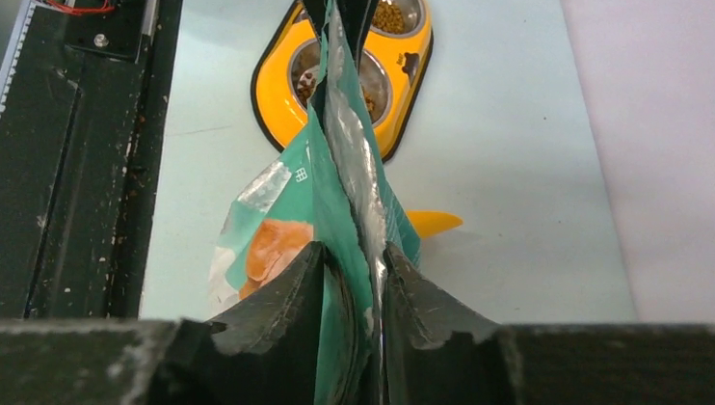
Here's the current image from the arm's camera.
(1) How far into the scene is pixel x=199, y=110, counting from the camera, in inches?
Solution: 19.3 in.
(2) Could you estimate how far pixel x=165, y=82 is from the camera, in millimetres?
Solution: 495 mm.
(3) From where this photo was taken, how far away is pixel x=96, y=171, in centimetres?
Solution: 42.3 cm.
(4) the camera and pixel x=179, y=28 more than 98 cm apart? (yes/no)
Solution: No.
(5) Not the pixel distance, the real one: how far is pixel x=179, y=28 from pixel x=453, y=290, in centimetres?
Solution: 48.5 cm.
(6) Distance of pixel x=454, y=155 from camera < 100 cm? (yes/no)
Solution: Yes.
